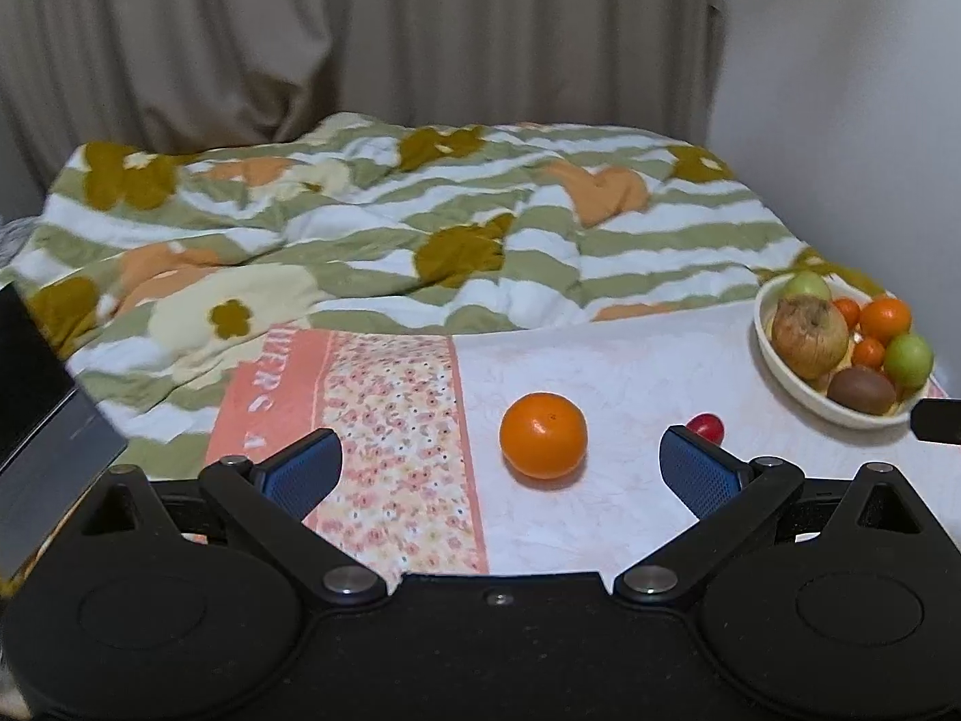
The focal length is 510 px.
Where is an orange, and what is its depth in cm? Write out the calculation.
Pixel: (544, 436)
Opposite edges: (543, 391), (543, 486)
Size in the image = 486 - 391 = 95 px
Actual size: about 6.3 cm
Depth = focal length * actual size / size in the image = 510 * 6.3 / 95 = 33.8 cm
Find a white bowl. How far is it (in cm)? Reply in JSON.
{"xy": [785, 378], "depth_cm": 37.6}
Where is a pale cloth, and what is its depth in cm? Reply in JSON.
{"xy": [624, 381], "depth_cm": 40.6}
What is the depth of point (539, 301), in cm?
71.6
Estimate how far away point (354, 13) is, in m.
1.11
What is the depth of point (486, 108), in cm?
141.8
